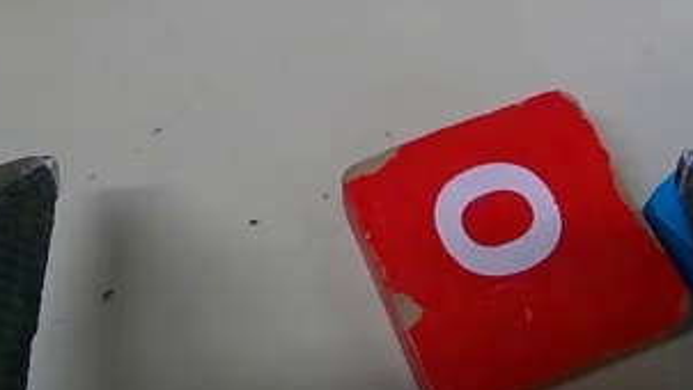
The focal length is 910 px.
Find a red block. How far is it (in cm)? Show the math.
Position in the image: (519, 274)
Edge pixels: (463, 122), (568, 377)
Apparent size = sqrt((568 - 463)^2 + (377 - 122)^2) = 276 px
Real size ≈ 3.1 cm
Depth = focal length * real size / apparent size = 910 * 3.1 / 276 = 10.2 cm
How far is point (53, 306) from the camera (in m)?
0.110
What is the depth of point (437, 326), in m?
0.098
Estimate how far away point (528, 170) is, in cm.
10.6
